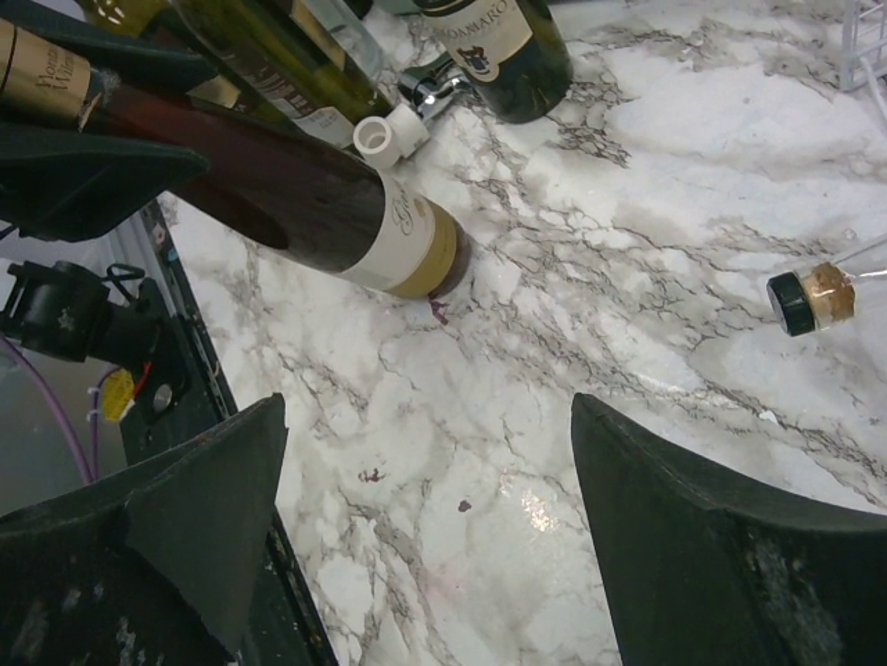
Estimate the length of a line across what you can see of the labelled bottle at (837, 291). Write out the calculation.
Actual size ≈ 2.7 cm
Opposite edges: (826, 261), (848, 320)
Apparent size = sqrt((848 - 826)^2 + (320 - 261)^2) = 63 px
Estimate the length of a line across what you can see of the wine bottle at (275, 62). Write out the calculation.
Actual size ≈ 6.2 cm
Opposite edges: (253, 89), (304, 28)
Apparent size = sqrt((304 - 253)^2 + (89 - 28)^2) = 80 px
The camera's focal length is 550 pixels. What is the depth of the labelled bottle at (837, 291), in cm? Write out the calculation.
Depth = focal length * actual size / apparent size = 550 * 2.7 / 63 = 23.6 cm
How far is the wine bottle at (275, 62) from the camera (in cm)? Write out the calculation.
Depth = focal length * actual size / apparent size = 550 * 6.2 / 80 = 42.6 cm
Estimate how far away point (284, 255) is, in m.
0.325
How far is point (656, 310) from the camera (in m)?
0.335
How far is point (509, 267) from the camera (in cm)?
40.2
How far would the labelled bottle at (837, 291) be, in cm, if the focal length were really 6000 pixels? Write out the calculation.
Depth = focal length * actual size / apparent size = 6000 * 2.7 / 63 = 257.1 cm
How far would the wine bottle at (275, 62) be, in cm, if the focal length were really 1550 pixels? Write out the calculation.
Depth = focal length * actual size / apparent size = 1550 * 6.2 / 80 = 120.1 cm
